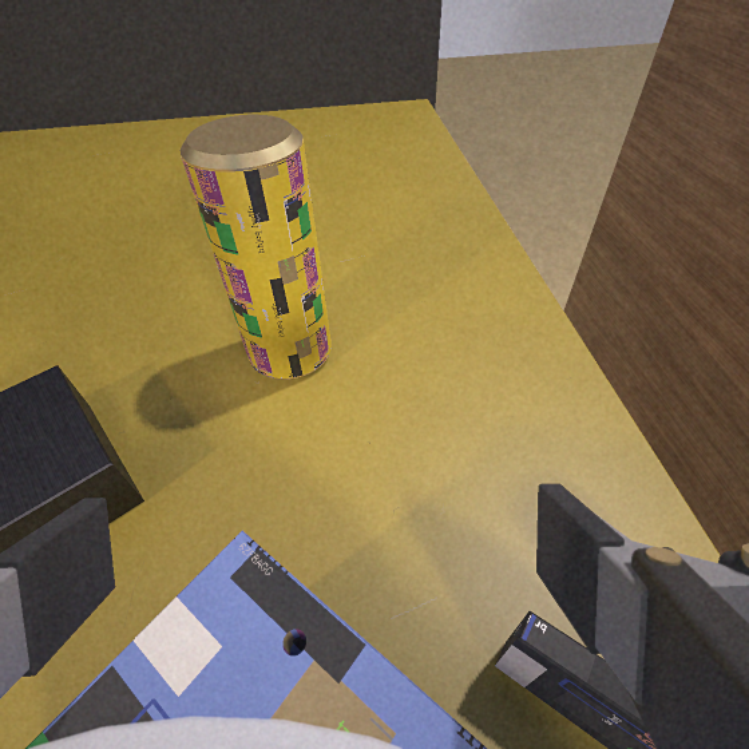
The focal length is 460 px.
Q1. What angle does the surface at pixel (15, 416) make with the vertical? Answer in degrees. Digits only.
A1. 90

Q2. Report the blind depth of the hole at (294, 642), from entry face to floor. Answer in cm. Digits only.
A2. 1.1

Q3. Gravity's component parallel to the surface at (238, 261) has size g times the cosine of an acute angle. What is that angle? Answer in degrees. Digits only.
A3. 0

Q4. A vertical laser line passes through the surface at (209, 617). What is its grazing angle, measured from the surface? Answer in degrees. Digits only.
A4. 90

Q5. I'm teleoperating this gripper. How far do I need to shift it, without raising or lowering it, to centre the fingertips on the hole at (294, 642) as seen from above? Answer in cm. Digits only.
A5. 1.8

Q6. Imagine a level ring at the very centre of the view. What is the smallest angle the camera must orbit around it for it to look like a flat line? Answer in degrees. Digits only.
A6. 48

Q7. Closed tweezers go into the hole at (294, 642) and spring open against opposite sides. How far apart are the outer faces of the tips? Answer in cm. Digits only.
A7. 0.6

